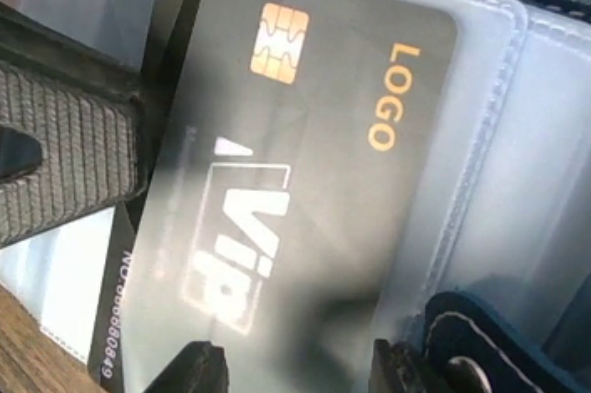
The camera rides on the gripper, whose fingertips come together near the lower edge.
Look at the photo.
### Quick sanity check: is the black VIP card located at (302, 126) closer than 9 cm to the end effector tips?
Yes

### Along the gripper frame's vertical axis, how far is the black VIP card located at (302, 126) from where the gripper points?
3.3 cm up

